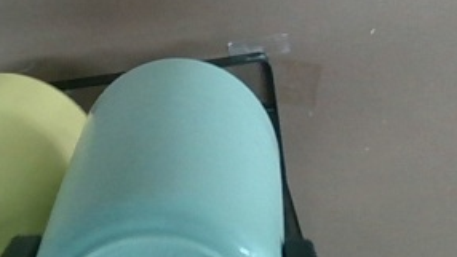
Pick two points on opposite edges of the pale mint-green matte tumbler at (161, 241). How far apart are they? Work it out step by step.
True span ≈ 5.5 cm
Opposite edges: (42, 241), (282, 241)
Apparent span = 282 - 42 = 240 px
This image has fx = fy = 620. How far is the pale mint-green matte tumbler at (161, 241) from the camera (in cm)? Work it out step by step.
Distance = focal length × true span / apparent span = 620 × 5.5 / 240 = 14.2 cm
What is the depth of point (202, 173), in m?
0.151
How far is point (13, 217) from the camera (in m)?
0.188
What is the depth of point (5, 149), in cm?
20.2
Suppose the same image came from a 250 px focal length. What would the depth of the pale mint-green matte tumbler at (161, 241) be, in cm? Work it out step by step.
Distance = focal length × true span / apparent span = 250 × 5.5 / 240 = 5.7 cm
